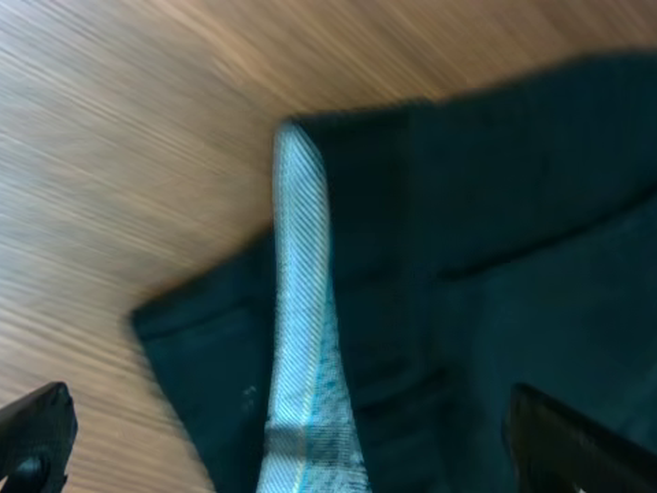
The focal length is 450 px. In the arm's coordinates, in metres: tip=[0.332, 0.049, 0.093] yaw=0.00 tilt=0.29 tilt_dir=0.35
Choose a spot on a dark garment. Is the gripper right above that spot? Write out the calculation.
Dark garment: pixel (530, 193)
Where the gripper would land: (223, 242)
Error right in the image ≈ 0.157 m
Error up in the image ≈ 0.013 m
Image right, in the arm's axes = (cos(yaw), sin(yaw)) = (cos(0.00), sin(0.00)) = (1.000, 0.000)
Image up, in the arm's axes = (-sin(yaw), cos(yaw)) = (0.000, 1.000)
Move = error right × image right + error up × image up = 0.157 × (1.000, 0.000) + 0.013 × (0.000, 1.000) = (0.157, 0.013) m
Target = tip + move = (0.332, 0.049) + (0.157, 0.013) = (0.489, 0.062) m
Distance to move = √(0.157² + 0.013²) = 0.158 m
Lined up (within 0.02 m)? 0.158 ≥ 0.02, so no
